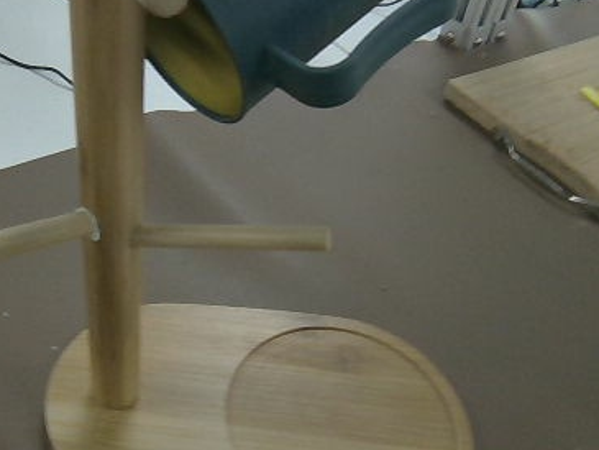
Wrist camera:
How big is the depth gap between the point at column 501, row 23 and the point at column 573, row 355, in cm?
25.8cm
How far off is the point at column 204, row 130 from whoever took this picture, in cm?
57.4cm
which one is more distant the point at column 425, row 206 or the point at column 233, row 406
the point at column 425, row 206
What's the distance from my viewpoint to the point at column 416, row 304, in cm?
48.3cm
How far from the camera would you say the point at column 512, row 424 is, in cm?
42.9cm
how far is it the point at column 416, row 304 to the point at column 233, row 406
(in cm)
14.6cm
